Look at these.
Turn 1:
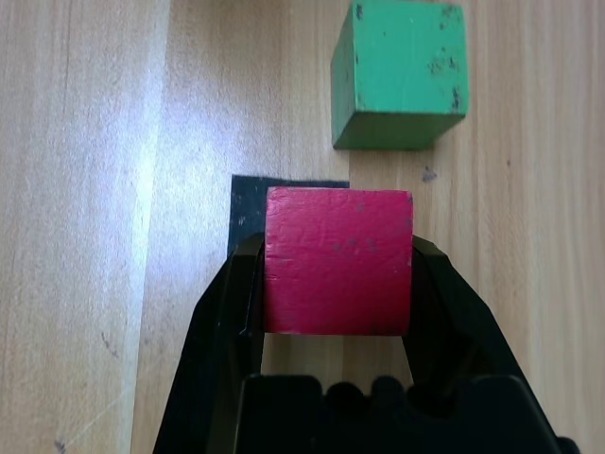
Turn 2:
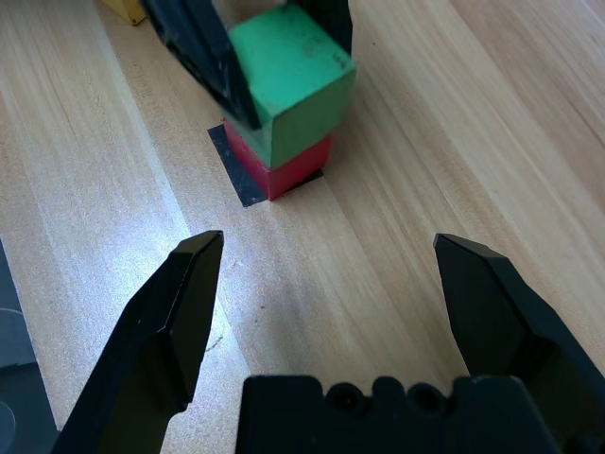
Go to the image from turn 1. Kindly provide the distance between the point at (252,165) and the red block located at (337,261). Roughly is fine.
approx. 69 mm
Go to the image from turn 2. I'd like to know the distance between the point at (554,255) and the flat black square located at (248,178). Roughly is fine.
approx. 176 mm
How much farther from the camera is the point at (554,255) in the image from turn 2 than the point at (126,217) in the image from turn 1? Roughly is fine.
56 mm
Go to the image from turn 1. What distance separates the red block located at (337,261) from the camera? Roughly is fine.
approx. 104 mm
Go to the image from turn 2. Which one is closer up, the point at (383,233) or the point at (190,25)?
the point at (190,25)
